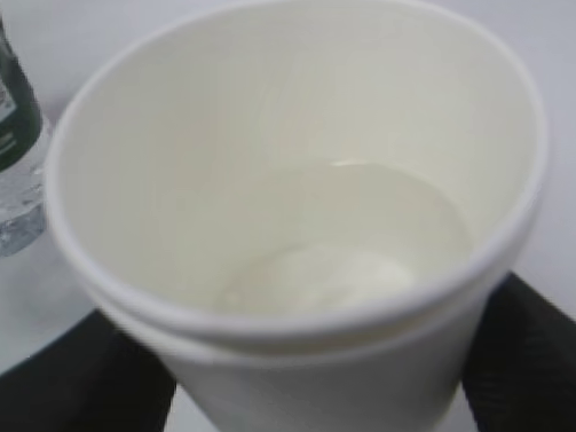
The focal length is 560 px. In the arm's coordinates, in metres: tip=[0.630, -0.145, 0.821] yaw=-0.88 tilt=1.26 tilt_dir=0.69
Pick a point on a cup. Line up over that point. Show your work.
Cup: pixel (300, 205)
Going straight down, the gripper lands at: (322, 414)
Gap right in the picture ≈ -0.005 m
Gap up in the picture ≈ 0.019 m
Picture right, in the arm's axes = (cos(yaw), sin(yaw)) = (cos(-0.88), sin(-0.88)) = (0.637, -0.771)
Picture up, in the arm's axes = (-sin(yaw), cos(yaw)) = (0.771, 0.637)
Move = gap right × picture right + gap up × picture up = -0.005 × (0.637, -0.771) + 0.019 × (0.771, 0.637) = (0.011, 0.016) m
Target = tip + move = (0.630, -0.145) + (0.011, 0.016) = (0.641, -0.129) m
Length of the move = √(0.011² + 0.016²) = 0.019 m
Lined up to begin with (within 0.02 m)? 0.019 < 0.02, so yes
